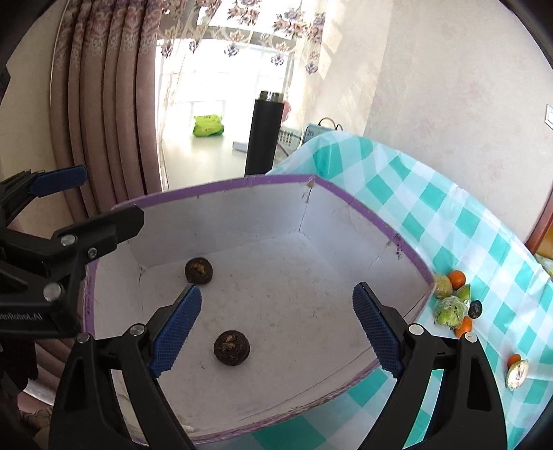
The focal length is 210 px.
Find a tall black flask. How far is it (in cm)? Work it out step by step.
Location: (264, 135)
Opposite edges: (249, 132), (278, 137)
Span in pixels = sqrt((278 - 249)^2 + (137 - 132)^2) = 29 px
Real span ≈ 6.3 cm
Distance from the camera = focal length * real span / span in pixels = 210 * 6.3 / 29 = 45.6 cm
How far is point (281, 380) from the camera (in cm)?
19.0
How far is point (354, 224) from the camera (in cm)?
28.6
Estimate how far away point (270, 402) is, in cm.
16.9
